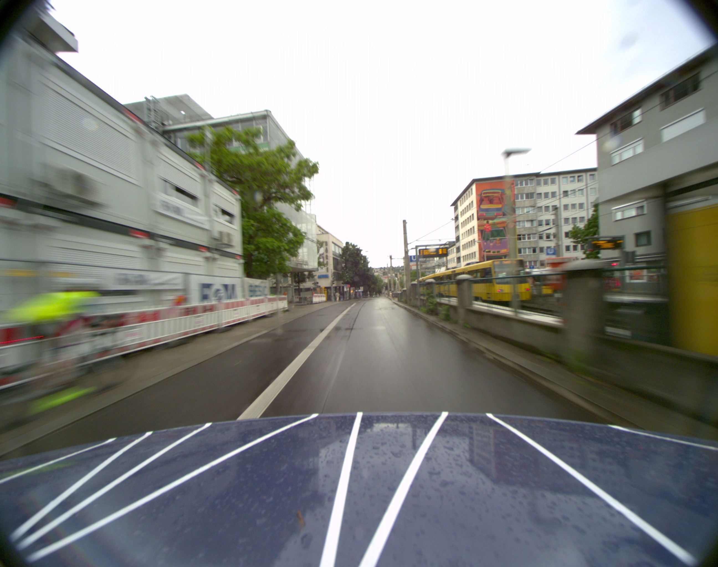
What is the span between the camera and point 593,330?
11.2 feet

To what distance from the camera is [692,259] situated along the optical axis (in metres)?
2.68

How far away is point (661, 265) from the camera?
115 inches

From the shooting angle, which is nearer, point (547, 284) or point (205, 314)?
point (547, 284)

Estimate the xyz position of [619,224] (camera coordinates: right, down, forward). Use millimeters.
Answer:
(24606, -5888, 23935)

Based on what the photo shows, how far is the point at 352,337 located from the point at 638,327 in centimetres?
634

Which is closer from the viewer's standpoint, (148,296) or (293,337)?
(148,296)

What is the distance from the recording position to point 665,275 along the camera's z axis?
287 cm

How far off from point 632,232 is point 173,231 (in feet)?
112

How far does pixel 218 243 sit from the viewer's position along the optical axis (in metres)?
8.93

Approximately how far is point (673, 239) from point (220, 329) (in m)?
10.6

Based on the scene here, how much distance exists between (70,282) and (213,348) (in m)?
3.23

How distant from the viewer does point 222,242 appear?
897cm

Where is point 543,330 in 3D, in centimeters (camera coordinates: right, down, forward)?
(469, 114, 647)

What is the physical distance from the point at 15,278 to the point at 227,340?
471 centimetres

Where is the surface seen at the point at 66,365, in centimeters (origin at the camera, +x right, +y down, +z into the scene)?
(-379, 102, 325)

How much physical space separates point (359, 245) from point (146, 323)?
50852 millimetres

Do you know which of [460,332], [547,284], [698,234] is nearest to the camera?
[698,234]

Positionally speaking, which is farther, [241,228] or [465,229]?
[465,229]

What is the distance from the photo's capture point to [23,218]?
157 inches

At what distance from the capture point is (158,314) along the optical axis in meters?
6.56

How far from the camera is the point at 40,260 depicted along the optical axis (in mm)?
4262

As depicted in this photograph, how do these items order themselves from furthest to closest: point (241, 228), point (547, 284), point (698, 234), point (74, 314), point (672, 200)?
point (241, 228), point (547, 284), point (74, 314), point (672, 200), point (698, 234)
